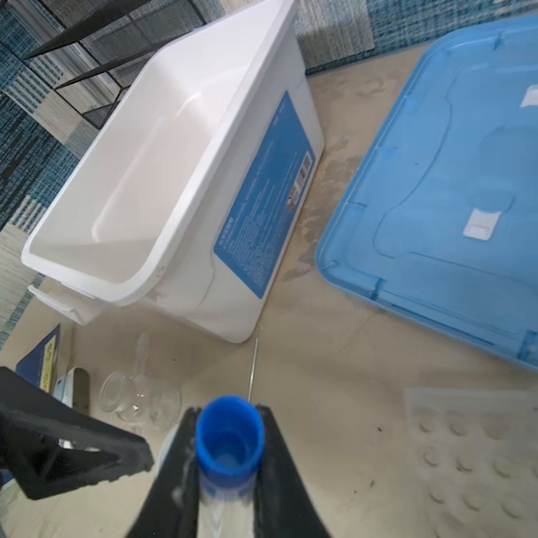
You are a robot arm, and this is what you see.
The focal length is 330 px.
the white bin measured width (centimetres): 26
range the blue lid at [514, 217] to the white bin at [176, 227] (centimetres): 27
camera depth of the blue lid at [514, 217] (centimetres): 27
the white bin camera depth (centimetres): 22
